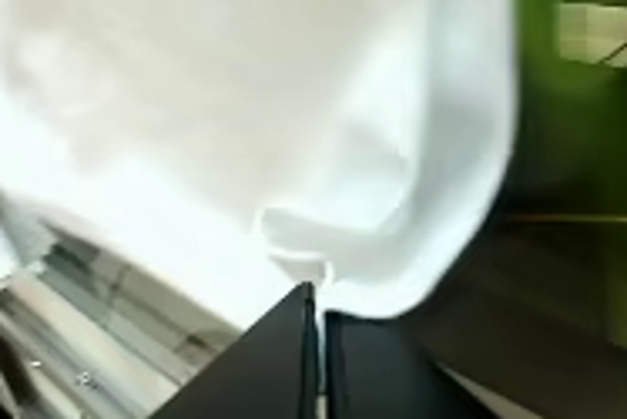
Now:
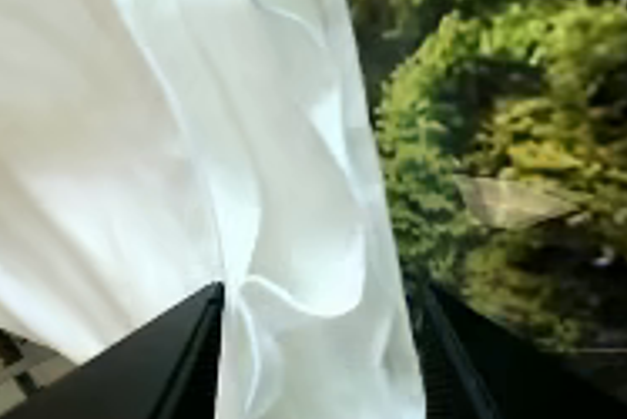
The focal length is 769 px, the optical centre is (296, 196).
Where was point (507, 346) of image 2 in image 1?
on the gripper
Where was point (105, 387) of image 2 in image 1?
on the gripper
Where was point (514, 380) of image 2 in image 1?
on the gripper
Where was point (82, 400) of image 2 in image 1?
on the gripper
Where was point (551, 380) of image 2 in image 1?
on the gripper
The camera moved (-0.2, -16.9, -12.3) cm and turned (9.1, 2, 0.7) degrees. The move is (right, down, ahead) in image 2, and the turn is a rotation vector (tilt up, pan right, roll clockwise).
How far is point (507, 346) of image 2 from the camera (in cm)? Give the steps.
Same point in image 1: it moves with the camera, so can't triangulate
Estimated depth ≈ 16.2 cm
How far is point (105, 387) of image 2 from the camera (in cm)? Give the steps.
Same point in image 1: it moves with the camera, so can't triangulate
Estimated depth ≈ 14.4 cm
